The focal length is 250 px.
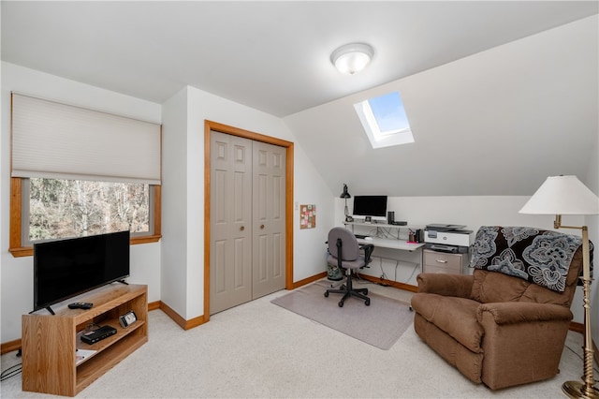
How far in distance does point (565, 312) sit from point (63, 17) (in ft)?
13.1

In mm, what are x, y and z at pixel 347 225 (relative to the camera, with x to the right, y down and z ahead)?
(844, 451, 4453)

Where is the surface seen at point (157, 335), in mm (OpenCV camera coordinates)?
(-1388, 1333, 2488)

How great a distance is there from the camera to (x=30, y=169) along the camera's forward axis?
2250 millimetres

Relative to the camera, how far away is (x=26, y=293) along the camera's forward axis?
2.24 m

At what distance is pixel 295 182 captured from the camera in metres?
3.83

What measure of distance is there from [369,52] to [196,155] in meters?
1.92

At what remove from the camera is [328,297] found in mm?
3461

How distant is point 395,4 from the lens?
1529 mm

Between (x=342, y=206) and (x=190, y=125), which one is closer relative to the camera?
(x=190, y=125)

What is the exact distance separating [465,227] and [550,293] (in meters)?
1.42

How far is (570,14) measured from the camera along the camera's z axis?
1621mm

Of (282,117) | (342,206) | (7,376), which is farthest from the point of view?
(342,206)

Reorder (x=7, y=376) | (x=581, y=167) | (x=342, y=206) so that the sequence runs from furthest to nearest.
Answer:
1. (x=342, y=206)
2. (x=581, y=167)
3. (x=7, y=376)

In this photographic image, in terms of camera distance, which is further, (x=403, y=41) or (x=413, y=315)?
(x=413, y=315)

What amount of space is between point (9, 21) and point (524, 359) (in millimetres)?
4176

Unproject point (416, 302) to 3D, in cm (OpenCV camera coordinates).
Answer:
(107, 93, 231)

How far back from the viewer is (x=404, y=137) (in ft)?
10.3

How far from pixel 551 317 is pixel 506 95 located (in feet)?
5.88

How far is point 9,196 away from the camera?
2.17m

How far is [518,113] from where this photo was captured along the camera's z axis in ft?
7.53

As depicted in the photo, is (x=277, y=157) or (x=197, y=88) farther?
(x=277, y=157)

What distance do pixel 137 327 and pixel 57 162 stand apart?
171cm
